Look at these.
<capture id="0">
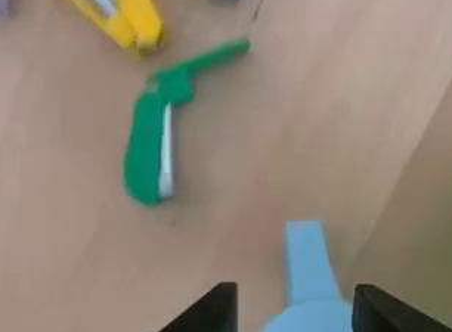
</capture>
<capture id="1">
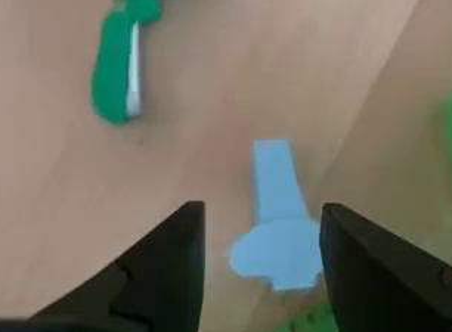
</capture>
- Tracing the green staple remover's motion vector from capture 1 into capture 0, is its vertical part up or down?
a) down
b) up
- a) down
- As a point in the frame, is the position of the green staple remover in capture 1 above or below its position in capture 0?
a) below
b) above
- b) above
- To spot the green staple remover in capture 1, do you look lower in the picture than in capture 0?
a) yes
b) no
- b) no
